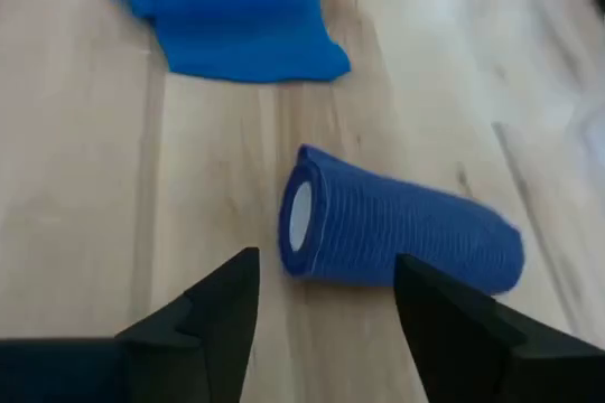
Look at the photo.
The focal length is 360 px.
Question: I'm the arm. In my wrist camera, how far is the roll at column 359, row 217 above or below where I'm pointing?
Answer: 0.007 m up

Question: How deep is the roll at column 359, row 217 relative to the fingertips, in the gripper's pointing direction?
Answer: 0.020 m

